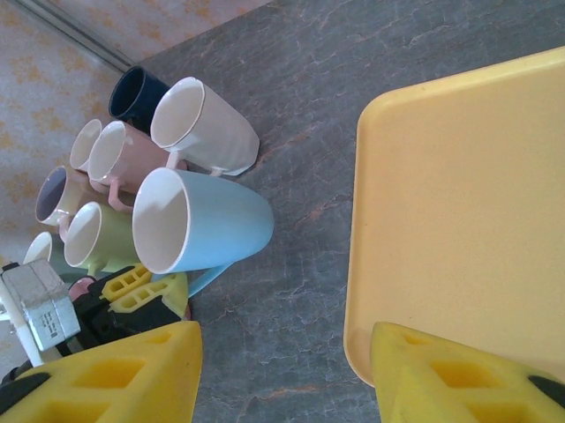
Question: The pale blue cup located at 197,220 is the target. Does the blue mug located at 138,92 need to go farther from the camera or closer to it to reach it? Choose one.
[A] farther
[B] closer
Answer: [B] closer

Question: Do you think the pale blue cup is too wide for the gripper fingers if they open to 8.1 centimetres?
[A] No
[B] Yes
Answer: [B] Yes

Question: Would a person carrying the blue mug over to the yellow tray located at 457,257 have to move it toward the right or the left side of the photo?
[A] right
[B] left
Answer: [A] right

